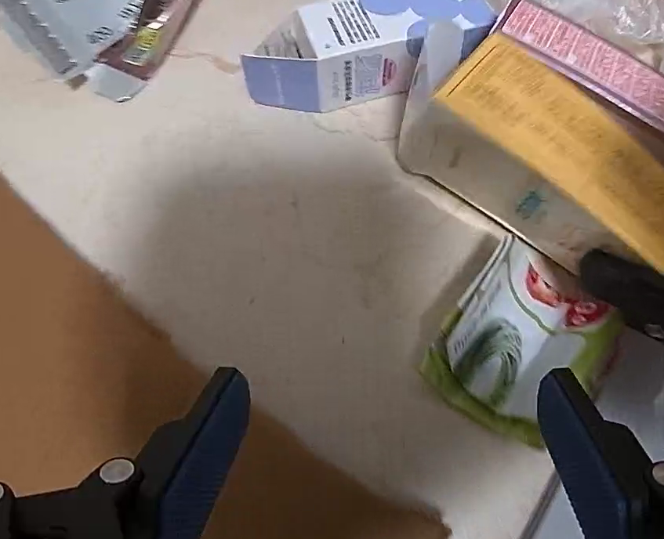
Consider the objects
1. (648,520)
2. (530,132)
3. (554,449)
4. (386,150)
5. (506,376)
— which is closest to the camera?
(648,520)

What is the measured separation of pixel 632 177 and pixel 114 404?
0.601 feet

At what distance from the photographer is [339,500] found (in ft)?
0.456

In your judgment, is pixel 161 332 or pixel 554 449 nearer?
pixel 554 449

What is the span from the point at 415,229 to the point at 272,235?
0.051 m

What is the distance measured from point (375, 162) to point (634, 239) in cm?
9.8

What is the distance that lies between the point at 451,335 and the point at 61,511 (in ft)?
0.421

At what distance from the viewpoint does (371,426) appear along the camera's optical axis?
149mm

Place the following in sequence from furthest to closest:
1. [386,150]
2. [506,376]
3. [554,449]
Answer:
1. [386,150]
2. [506,376]
3. [554,449]

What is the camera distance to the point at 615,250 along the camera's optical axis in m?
0.130

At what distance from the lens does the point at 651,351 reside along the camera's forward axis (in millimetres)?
155

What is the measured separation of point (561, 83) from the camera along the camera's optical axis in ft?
0.427

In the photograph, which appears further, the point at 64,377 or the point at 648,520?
the point at 64,377

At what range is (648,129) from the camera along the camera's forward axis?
14.2 centimetres

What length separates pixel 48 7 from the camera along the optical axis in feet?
0.610

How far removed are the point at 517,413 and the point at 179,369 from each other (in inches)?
4.47

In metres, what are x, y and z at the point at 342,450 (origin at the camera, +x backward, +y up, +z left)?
(-0.145, -0.057, -0.002)

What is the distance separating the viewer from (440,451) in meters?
0.146

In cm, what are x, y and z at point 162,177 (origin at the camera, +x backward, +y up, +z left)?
(-18.1, 3.6, 6.7)

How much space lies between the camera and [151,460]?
0.259ft

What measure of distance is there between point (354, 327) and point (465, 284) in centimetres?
4.1

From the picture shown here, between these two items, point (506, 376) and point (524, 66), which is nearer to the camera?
point (524, 66)

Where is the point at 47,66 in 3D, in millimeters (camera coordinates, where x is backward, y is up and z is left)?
(-201, 100, 148)
